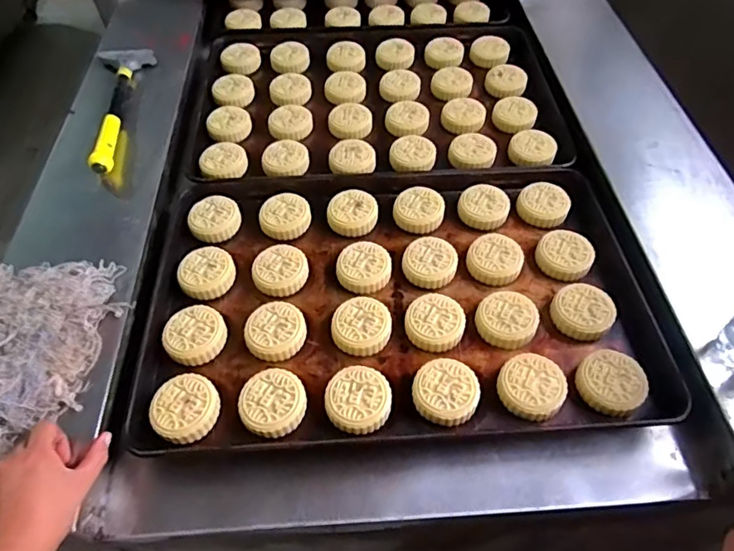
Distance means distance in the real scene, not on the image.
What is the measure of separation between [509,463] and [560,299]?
0.21 metres

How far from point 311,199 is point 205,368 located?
283 millimetres

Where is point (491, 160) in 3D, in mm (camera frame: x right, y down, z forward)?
(193, -178, 807)

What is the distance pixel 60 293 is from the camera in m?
0.58

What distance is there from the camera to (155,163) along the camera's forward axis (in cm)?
77.8

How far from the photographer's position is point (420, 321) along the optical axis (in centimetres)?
61.9

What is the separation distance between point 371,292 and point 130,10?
0.87 meters

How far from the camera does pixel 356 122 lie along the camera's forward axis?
2.809 ft

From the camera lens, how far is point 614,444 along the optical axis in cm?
57.7

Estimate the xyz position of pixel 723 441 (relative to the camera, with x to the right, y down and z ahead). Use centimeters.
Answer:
(37.2, 17.3, 54.3)

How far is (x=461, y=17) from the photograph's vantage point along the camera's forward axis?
1075 mm

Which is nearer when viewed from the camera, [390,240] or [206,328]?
[206,328]

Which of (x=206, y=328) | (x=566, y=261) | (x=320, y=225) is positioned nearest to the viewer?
(x=206, y=328)

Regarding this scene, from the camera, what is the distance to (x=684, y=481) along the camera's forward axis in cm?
55.0

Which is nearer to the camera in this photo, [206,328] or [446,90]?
[206,328]

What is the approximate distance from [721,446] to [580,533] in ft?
2.27

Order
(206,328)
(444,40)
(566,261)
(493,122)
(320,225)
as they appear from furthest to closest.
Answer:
1. (444,40)
2. (493,122)
3. (320,225)
4. (566,261)
5. (206,328)

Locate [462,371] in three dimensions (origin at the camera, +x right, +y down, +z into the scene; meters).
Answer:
(0.106, 0.106, 0.575)

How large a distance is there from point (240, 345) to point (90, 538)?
24.2 cm

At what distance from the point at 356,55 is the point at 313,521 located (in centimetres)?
79.3

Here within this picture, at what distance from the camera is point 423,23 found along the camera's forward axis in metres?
1.07

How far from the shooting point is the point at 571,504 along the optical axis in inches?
21.16

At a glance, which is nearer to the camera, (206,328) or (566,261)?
(206,328)
